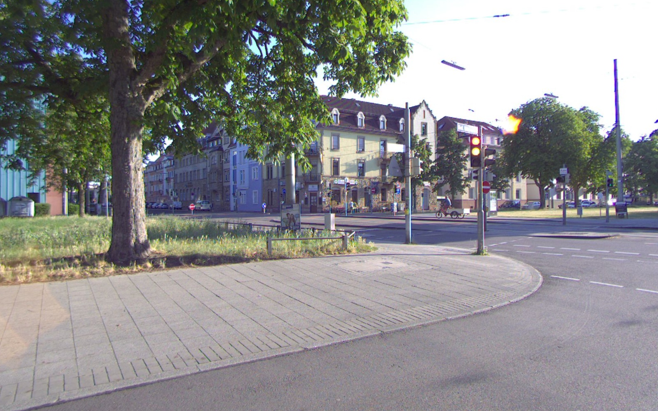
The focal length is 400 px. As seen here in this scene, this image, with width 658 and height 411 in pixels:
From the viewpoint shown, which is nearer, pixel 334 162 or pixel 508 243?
pixel 508 243

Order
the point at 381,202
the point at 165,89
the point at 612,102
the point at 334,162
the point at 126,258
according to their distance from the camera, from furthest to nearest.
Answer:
1. the point at 381,202
2. the point at 334,162
3. the point at 612,102
4. the point at 165,89
5. the point at 126,258

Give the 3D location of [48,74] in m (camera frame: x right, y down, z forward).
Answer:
(-6.90, -3.11, 9.58)

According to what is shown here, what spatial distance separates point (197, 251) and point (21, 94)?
6.99 meters

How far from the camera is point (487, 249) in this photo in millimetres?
11743

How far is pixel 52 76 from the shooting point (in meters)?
9.83

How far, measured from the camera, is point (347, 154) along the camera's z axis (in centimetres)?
5808

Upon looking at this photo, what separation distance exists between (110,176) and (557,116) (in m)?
63.7

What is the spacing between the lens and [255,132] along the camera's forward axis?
1226 centimetres

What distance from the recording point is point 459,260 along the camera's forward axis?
9.05 metres

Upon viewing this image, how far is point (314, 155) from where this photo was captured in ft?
182

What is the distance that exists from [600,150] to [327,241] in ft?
212

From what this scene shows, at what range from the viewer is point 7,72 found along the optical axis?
941 cm

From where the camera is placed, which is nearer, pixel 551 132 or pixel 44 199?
pixel 44 199

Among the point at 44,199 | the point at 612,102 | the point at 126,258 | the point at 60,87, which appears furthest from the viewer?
the point at 44,199

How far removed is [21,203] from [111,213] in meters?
25.8

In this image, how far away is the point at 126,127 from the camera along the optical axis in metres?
7.46

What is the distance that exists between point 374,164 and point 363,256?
52884 millimetres

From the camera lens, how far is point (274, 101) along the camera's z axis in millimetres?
11604

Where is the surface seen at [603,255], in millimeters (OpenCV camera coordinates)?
(6993, 1224, 10657)

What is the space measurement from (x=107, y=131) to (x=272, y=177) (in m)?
55.3

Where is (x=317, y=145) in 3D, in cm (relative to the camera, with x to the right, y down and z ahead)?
(-162, -795, 5550)

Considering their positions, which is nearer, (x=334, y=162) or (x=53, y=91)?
(x=53, y=91)
